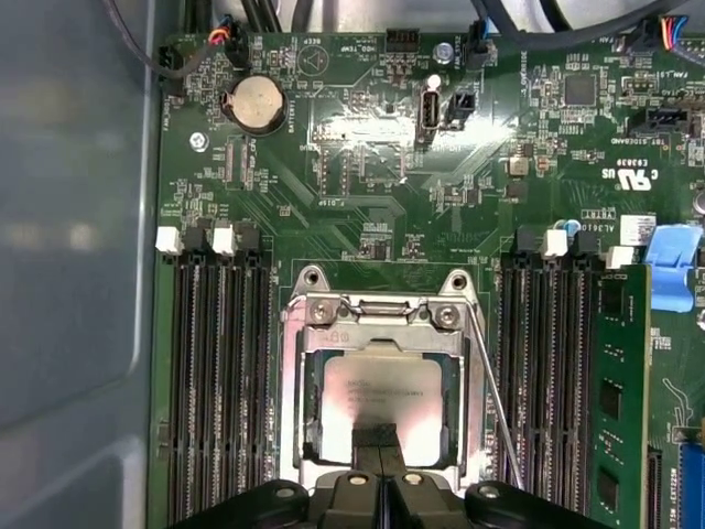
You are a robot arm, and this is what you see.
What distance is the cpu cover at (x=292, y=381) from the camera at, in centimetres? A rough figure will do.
17 cm.
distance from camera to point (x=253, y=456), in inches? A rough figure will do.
7 in.
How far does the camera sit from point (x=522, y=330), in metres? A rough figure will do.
0.16 m.
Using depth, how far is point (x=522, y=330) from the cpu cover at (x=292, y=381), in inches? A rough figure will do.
3 in.
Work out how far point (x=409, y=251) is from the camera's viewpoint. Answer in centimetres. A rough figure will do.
17 cm.
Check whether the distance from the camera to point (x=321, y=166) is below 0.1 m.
No.
